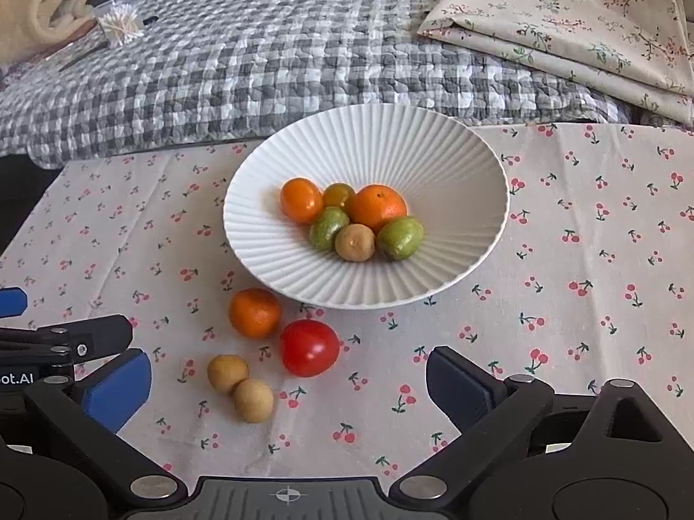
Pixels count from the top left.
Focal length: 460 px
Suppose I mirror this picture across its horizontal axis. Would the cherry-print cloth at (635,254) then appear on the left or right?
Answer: right
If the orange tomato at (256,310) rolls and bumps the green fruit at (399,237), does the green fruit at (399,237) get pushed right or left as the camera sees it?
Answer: right
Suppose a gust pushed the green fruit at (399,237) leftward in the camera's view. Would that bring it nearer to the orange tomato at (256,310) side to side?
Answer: yes
